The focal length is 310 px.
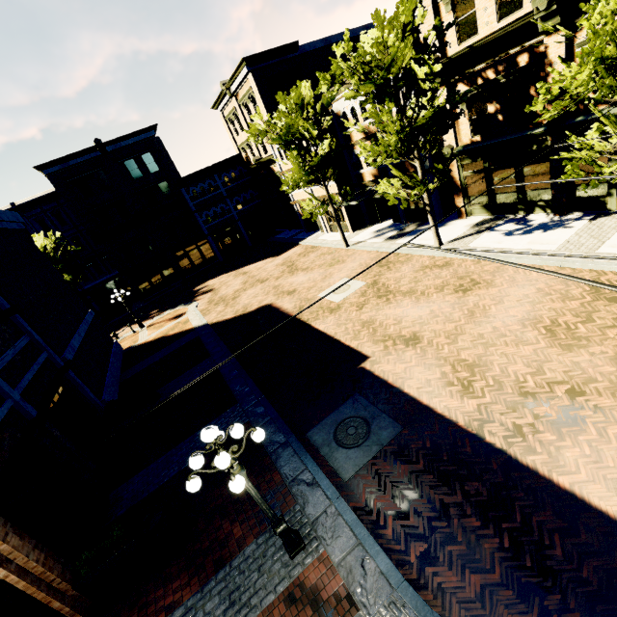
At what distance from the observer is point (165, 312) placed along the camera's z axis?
88.6 ft

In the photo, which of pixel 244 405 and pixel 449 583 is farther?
pixel 244 405

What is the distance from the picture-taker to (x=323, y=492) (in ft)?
24.0

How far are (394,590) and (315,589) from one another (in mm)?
1488

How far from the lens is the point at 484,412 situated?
7.61m

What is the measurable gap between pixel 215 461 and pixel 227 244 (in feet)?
119

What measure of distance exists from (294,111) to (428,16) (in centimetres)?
732

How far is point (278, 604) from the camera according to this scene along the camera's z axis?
19.1 feet

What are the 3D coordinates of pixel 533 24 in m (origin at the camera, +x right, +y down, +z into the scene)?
(8.49, -10.71, 11.63)

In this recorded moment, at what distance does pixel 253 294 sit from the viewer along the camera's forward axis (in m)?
22.1

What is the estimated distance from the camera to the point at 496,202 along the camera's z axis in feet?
54.6

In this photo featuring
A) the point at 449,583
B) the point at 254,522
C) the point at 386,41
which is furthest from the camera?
the point at 386,41

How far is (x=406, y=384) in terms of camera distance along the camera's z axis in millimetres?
9359

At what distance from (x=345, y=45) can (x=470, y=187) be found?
10.1m

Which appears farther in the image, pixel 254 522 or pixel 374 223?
pixel 374 223

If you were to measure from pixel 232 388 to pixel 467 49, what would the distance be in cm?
1769

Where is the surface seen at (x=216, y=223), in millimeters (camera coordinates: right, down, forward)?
(-10762, -9974, 36062)

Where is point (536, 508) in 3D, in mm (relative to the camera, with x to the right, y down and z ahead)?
(4157, 3647, 5625)

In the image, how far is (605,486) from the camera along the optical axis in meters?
5.51

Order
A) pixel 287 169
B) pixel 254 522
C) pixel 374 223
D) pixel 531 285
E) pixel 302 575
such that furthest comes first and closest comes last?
pixel 287 169
pixel 374 223
pixel 531 285
pixel 254 522
pixel 302 575

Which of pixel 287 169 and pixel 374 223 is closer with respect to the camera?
pixel 374 223

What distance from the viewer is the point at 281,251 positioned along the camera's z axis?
2983cm

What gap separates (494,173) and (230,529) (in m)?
18.8
